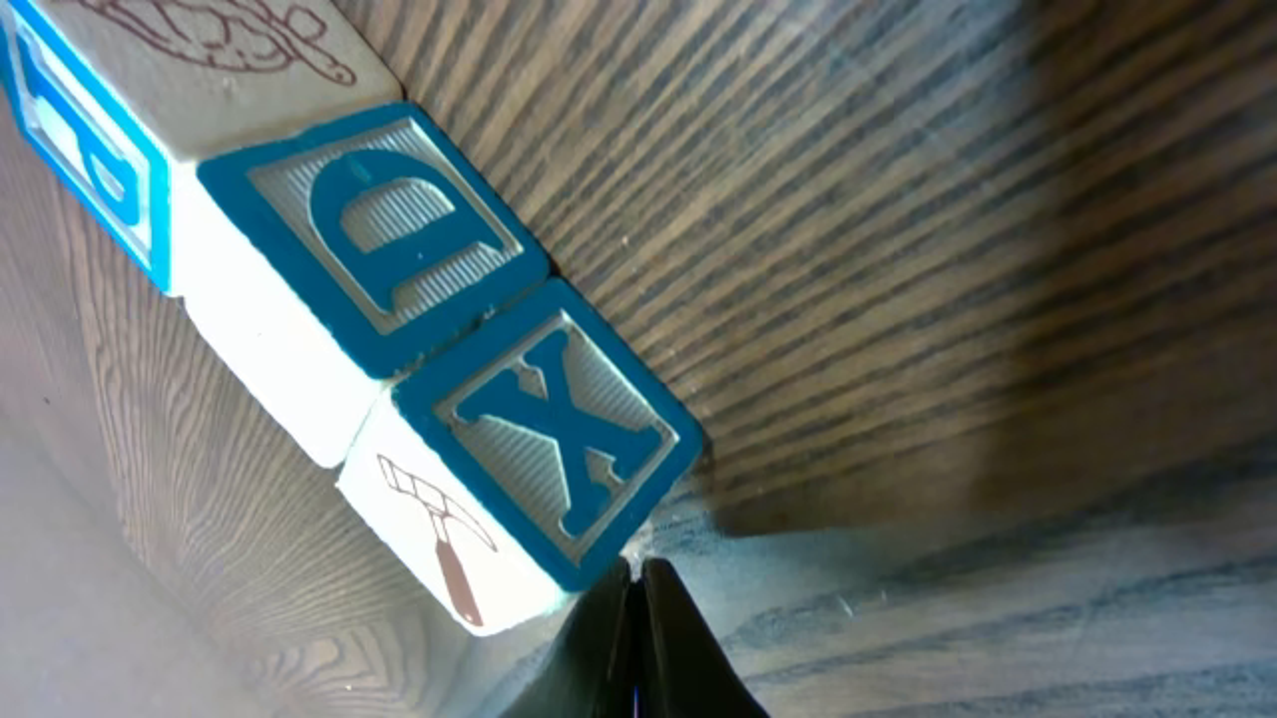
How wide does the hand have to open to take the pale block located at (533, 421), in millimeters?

around 41 millimeters

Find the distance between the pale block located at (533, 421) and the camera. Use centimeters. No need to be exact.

around 8 centimeters

